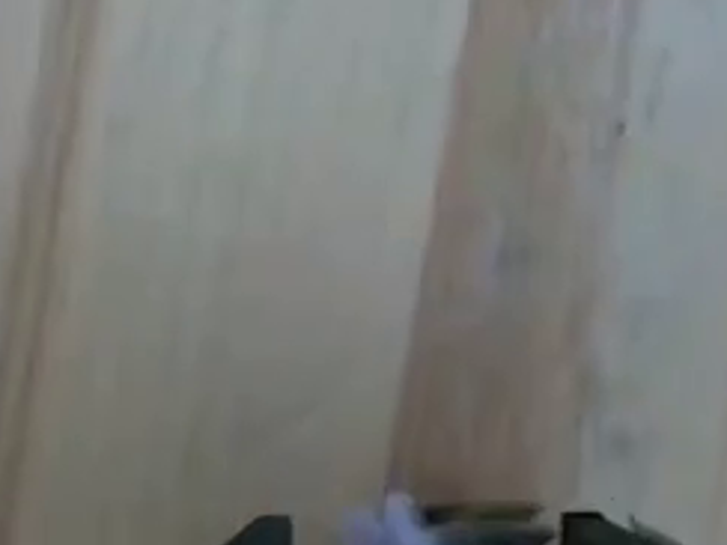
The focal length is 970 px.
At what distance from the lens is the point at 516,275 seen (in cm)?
12.2

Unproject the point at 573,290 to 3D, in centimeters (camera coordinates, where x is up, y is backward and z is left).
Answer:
(-0.3, -12.4, -2.6)

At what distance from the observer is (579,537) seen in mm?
98

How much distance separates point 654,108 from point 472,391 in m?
0.04

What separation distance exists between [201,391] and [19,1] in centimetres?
4.7

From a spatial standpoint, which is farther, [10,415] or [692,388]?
[692,388]

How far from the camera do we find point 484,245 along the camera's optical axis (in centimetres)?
12.0

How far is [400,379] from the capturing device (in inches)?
4.60

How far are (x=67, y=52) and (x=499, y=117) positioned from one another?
5.1 centimetres

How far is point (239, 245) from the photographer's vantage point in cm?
11.2

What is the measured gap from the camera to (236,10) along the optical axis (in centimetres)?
11.3

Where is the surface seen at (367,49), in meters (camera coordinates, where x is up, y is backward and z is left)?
(0.026, -0.117, 0.000)

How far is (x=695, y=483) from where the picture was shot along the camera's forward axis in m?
0.13

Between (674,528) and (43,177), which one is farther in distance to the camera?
(674,528)

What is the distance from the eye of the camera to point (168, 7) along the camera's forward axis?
0.11 metres

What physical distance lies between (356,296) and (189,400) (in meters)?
0.02

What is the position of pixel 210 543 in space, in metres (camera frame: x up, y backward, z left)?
(-0.032, -0.109, 0.018)

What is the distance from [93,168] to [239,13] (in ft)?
0.08

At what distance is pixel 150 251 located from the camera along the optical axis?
0.358ft

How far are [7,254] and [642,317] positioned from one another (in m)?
0.08
